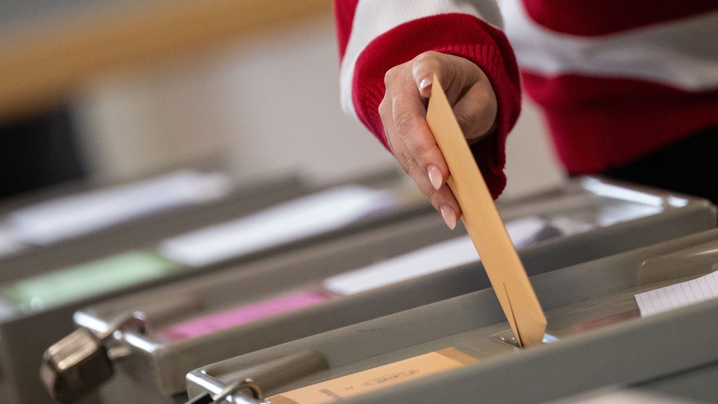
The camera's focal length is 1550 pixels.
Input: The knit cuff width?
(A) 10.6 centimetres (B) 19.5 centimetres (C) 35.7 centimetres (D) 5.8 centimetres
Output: (A)
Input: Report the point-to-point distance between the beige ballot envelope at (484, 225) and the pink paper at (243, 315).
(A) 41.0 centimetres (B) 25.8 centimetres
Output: (B)
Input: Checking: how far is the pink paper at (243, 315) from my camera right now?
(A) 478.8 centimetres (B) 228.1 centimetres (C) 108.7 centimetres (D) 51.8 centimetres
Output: (C)
